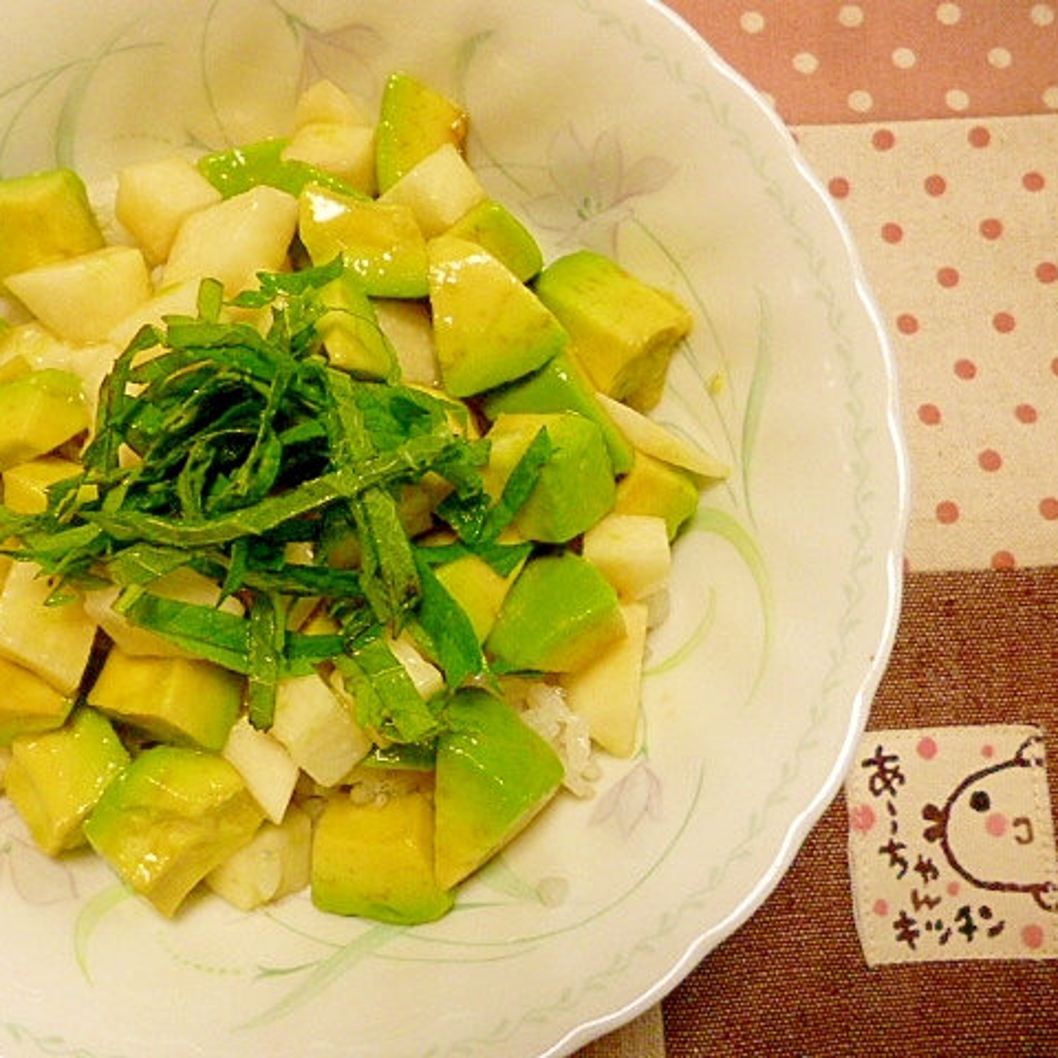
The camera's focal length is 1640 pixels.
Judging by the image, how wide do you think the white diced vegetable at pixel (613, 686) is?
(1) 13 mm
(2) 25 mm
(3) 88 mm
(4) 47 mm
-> (1)
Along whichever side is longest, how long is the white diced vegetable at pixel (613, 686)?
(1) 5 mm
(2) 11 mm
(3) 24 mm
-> (3)
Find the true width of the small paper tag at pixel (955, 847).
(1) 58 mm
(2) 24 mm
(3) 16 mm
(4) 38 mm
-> (4)
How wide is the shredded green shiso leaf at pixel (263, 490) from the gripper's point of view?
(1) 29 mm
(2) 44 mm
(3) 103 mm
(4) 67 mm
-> (4)
